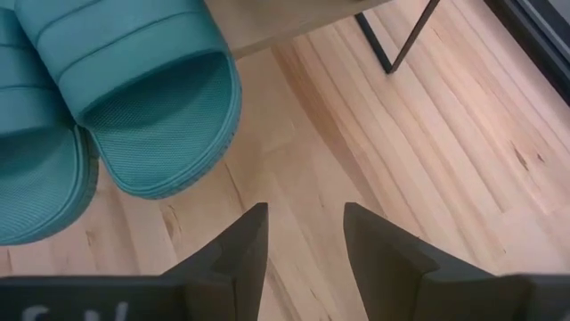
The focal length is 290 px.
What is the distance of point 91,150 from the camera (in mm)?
190

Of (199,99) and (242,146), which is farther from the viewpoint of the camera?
(242,146)

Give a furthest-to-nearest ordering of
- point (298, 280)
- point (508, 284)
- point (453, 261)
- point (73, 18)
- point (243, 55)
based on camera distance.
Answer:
point (298, 280), point (243, 55), point (73, 18), point (453, 261), point (508, 284)

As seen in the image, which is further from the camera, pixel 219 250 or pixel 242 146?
pixel 242 146

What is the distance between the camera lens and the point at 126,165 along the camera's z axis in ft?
0.553

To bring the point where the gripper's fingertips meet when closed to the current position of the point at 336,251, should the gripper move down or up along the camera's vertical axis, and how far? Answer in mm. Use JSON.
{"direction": "down", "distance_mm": 80}

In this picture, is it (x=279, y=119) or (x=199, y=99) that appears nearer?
(x=199, y=99)

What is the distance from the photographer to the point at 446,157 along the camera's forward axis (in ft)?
1.071

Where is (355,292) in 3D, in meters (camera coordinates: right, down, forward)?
(0.078, 0.138, 0.302)

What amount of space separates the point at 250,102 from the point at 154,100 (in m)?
0.186

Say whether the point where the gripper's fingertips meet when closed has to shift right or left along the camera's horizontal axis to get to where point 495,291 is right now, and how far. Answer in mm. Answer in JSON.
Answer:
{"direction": "right", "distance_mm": 20}

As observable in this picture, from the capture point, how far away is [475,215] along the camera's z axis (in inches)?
12.20

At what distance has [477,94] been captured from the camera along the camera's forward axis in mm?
341

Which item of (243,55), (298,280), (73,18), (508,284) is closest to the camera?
(508,284)

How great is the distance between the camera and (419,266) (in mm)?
61

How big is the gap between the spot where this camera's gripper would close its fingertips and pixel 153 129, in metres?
0.122

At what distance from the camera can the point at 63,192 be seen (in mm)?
172

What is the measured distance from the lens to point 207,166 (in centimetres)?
16.8

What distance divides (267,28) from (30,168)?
184 mm

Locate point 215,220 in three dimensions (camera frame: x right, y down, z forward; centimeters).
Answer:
(-7.6, 6.8, 33.0)

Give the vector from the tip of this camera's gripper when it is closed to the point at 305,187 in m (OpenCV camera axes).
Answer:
(0.016, 0.012, 0.222)

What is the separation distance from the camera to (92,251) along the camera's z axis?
33.2 centimetres

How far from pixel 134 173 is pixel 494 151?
0.363m

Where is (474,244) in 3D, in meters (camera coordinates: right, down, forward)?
(0.204, 0.089, 0.303)

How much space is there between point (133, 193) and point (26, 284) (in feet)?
0.462

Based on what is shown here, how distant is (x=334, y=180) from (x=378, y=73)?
146 mm
